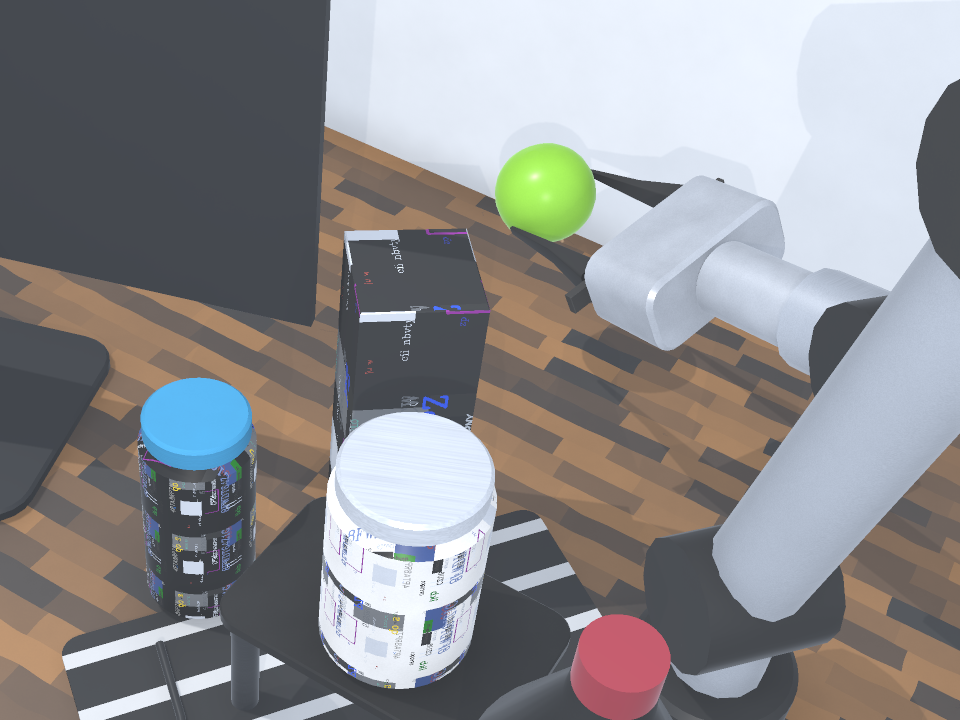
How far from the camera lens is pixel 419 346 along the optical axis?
0.723 metres

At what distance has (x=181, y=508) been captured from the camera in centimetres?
72.8

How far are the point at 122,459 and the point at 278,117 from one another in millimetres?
298

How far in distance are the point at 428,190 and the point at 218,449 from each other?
0.483 meters

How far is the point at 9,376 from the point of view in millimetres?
916

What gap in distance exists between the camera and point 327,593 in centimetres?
66.5

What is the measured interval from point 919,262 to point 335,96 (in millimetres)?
735

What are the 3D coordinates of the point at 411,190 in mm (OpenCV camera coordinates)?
(-57, -141, 1140)

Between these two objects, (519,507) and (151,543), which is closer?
(151,543)

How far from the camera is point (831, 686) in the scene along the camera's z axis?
2.698 ft

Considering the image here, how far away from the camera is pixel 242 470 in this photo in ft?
2.389

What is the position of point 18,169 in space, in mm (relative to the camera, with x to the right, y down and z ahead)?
(-253, -105, 751)

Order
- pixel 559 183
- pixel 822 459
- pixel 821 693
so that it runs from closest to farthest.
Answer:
pixel 822 459, pixel 821 693, pixel 559 183

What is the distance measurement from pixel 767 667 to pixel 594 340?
12.67 inches

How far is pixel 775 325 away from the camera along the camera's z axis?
0.734 meters

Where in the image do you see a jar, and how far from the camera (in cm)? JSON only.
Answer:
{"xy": [197, 493], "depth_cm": 72.0}

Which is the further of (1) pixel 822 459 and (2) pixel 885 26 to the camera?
(2) pixel 885 26

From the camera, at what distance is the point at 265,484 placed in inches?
34.88
